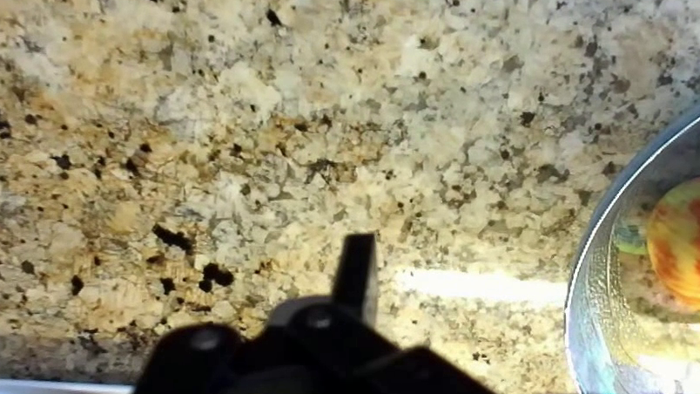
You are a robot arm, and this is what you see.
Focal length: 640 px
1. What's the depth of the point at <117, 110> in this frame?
43.9cm.
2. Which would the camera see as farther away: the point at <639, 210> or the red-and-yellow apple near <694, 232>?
The point at <639, 210>.
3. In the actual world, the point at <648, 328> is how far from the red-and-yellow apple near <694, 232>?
14.1cm.
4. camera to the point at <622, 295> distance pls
44.6cm.
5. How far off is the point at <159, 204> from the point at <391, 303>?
17.9cm.
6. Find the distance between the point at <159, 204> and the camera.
46.7cm.
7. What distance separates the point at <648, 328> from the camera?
45.5cm.
